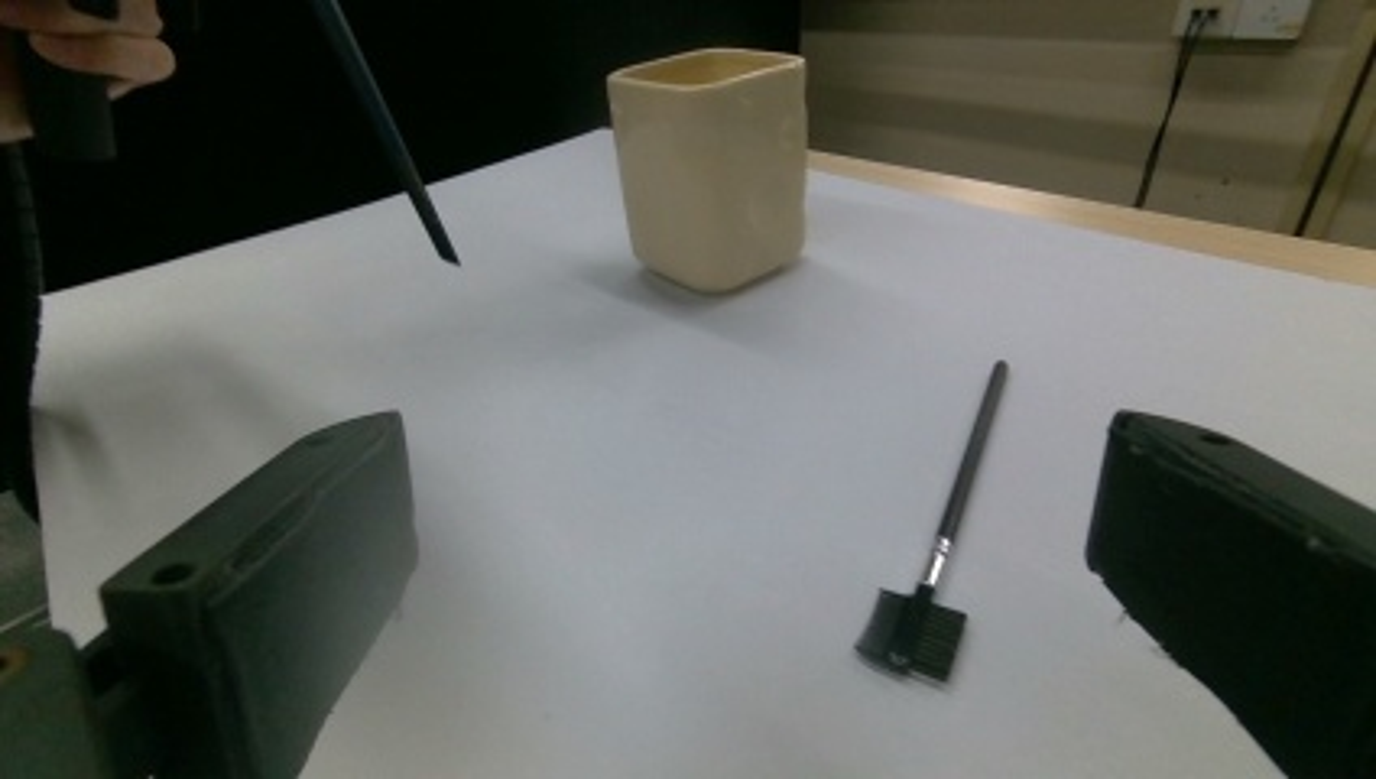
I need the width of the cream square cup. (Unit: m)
0.098
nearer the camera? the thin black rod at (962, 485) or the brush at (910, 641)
brush
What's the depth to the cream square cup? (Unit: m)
0.325
